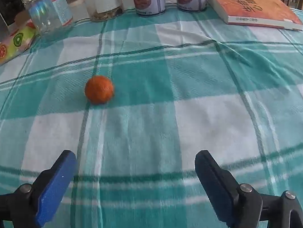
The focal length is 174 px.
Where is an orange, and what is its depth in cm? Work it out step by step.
Location: (100, 89)
Opposite edges: (84, 90), (114, 90)
Span in pixels = 114 - 84 = 30 px
Physical span ≈ 3.3 cm
Distance = focal length · physical span / span in pixels = 174 · 3.3 / 30 = 19.1 cm
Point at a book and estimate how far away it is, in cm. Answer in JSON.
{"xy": [256, 7], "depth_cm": 23.9}
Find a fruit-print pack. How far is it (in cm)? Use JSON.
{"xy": [15, 43], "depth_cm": 32.2}
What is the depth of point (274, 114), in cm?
14.1
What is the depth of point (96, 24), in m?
0.33
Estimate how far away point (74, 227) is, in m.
0.12
